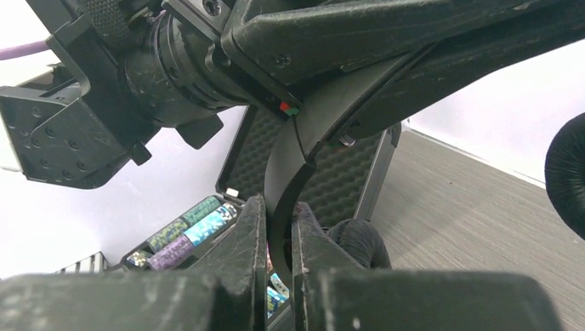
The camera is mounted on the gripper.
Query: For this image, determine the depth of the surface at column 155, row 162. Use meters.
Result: 0.732 meters
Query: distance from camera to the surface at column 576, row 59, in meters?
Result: 0.487 meters
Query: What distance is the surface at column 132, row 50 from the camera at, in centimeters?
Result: 18.8 centimeters
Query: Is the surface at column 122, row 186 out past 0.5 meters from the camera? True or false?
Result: True
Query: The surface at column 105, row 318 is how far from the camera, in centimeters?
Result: 3.2 centimeters
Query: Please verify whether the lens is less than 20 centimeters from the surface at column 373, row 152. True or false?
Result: False
